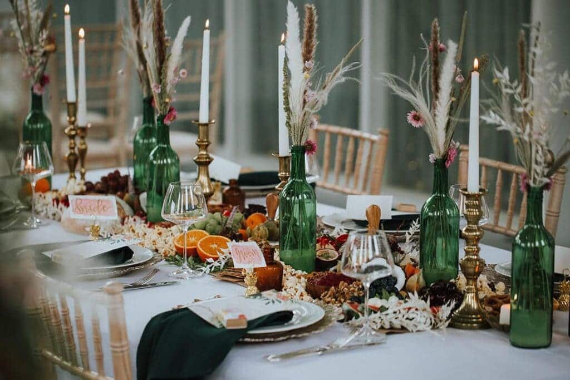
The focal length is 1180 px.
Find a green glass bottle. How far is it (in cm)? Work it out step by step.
Position in the image: (531, 279)
Endpoints: (530, 348), (535, 187)
Apparent size = sqrt((535 - 530)^2 + (348 - 187)^2) = 161 px
Physical size ≈ 28.0 cm
Depth = focal length * physical size / apparent size = 1180 * 28.0 / 161 = 205.2 cm
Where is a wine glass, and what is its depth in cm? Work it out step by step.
Position in the image: (366, 269)
Endpoints: (365, 231), (367, 342)
Apparent size = sqrt((367 - 365)^2 + (342 - 231)^2) = 111 px
Physical size ≈ 19.7 cm
Depth = focal length * physical size / apparent size = 1180 * 19.7 / 111 = 209.4 cm
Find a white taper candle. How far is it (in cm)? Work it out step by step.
Position in the image: (473, 133)
Endpoints: (472, 191), (476, 58)
Apparent size = sqrt((476 - 472)^2 + (191 - 58)^2) = 133 px
Physical size ≈ 24.8 cm
Depth = focal length * physical size / apparent size = 1180 * 24.8 / 133 = 220.0 cm
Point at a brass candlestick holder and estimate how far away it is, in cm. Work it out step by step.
Position in the image: (471, 266)
Endpoints: (469, 329), (473, 192)
Apparent size = sqrt((473 - 469)^2 + (329 - 192)^2) = 137 px
Physical size ≈ 25.3 cm
Depth = focal length * physical size / apparent size = 1180 * 25.3 / 137 = 217.9 cm
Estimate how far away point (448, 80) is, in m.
2.335
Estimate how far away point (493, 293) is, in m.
2.296
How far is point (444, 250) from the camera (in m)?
2.398
